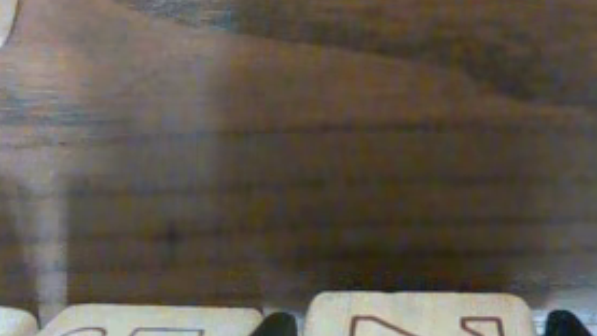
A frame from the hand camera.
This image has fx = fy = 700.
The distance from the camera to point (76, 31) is 103 mm.
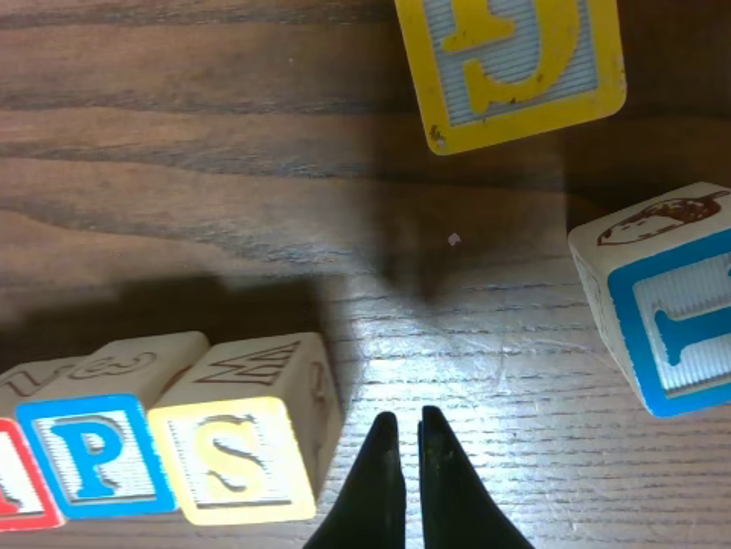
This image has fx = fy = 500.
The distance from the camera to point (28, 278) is 134 mm.
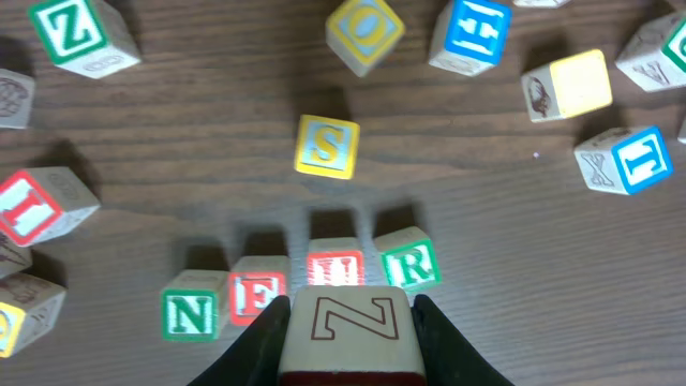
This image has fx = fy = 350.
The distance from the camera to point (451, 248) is 225 mm.
